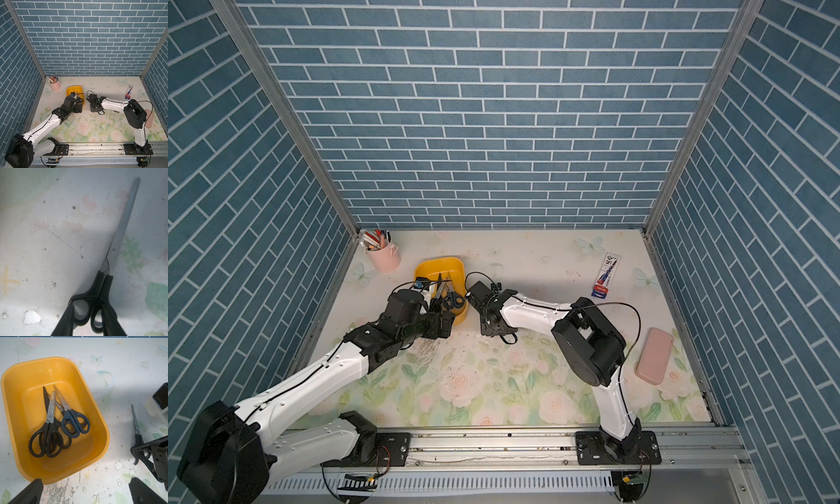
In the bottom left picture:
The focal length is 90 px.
Q1. Give me the fingertip distance to the yellow storage box seen at 12,397. Measure in cm.
A1. 22 cm

